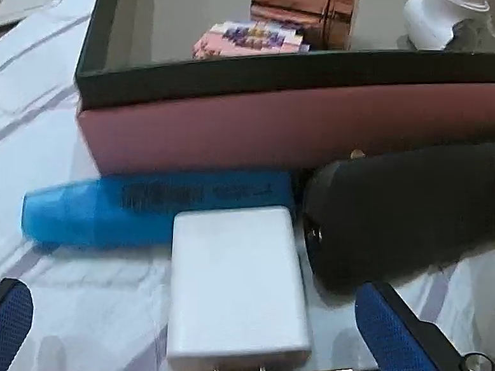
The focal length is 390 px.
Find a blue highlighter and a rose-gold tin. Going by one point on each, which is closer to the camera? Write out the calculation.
Blue highlighter: pixel (120, 210), depth ≈ 13.6 cm
Rose-gold tin: pixel (314, 0), depth ≈ 16.7 cm
Compare the depths: 13.6 < 16.7
Answer: blue highlighter
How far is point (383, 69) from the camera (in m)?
0.12
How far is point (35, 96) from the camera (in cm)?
20.0
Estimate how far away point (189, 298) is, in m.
0.10
